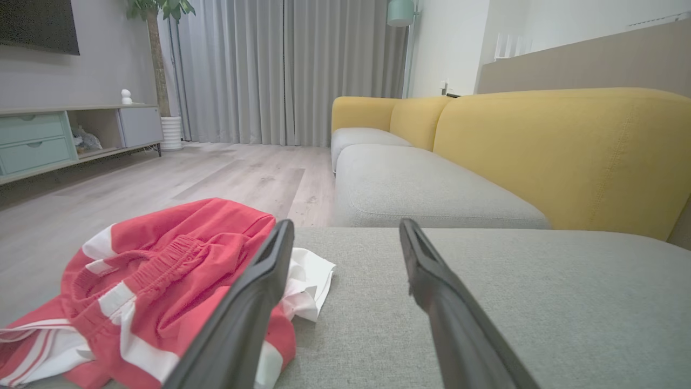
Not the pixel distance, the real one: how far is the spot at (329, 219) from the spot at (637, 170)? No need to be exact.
114 centimeters
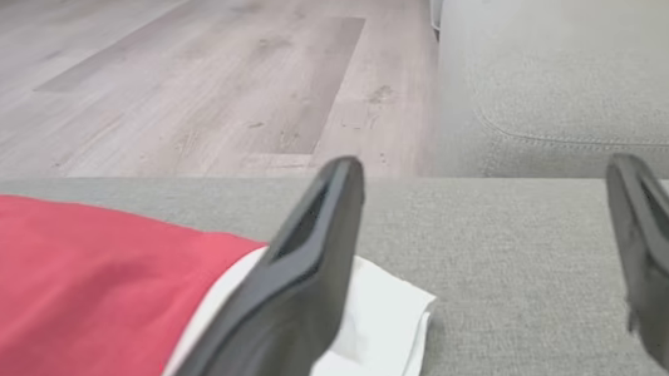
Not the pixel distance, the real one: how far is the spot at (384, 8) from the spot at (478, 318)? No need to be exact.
236 centimeters
